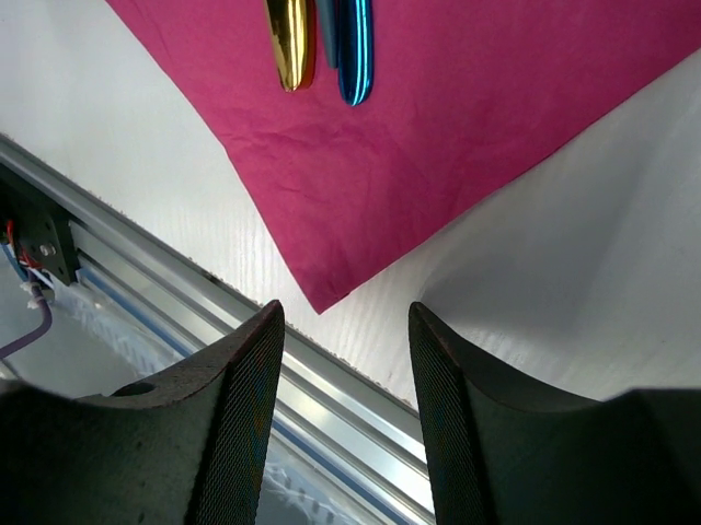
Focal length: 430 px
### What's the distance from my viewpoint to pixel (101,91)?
21.0 cm

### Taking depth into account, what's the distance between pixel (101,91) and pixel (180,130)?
6.0 cm

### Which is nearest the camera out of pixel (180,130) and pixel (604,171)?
Pixel (604,171)

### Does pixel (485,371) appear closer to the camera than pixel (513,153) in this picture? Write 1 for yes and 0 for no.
1

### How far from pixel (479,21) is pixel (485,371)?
8.2 cm

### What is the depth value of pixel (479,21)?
10.2 cm

